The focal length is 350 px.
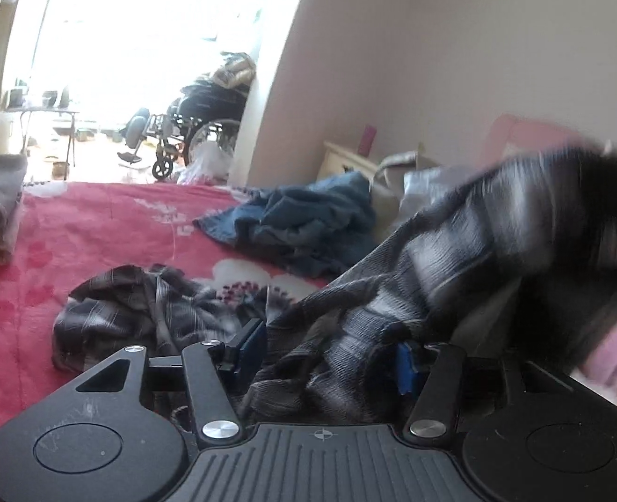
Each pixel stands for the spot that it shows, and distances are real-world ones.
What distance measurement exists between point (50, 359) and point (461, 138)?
5.825 feet

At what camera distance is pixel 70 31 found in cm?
174.8

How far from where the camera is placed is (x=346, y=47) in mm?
1649

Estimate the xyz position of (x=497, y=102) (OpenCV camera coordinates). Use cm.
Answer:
(89.8, -70.9, 138.1)

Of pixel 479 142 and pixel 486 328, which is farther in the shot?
pixel 479 142

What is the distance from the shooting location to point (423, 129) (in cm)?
173.3

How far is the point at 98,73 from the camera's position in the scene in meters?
2.028

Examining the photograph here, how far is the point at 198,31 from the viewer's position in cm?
240.0

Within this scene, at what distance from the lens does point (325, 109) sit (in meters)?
1.774

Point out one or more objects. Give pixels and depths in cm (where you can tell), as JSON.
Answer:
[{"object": "red floral bedcover", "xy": [89, 228], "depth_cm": 52.2}, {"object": "grey plaid shirt", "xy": [417, 256]}, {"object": "crumpled blue garment", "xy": [304, 223], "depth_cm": 64.2}]

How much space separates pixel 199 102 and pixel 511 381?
214.4 cm

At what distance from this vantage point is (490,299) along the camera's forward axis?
112mm

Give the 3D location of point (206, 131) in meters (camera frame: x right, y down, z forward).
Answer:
(-0.627, -0.719, 1.972)

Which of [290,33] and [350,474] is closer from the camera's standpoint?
[350,474]

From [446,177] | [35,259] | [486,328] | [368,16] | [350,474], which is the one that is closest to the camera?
[350,474]

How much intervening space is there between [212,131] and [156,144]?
40.3 cm

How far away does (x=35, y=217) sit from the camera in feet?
1.580

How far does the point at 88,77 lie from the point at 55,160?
0.734 metres
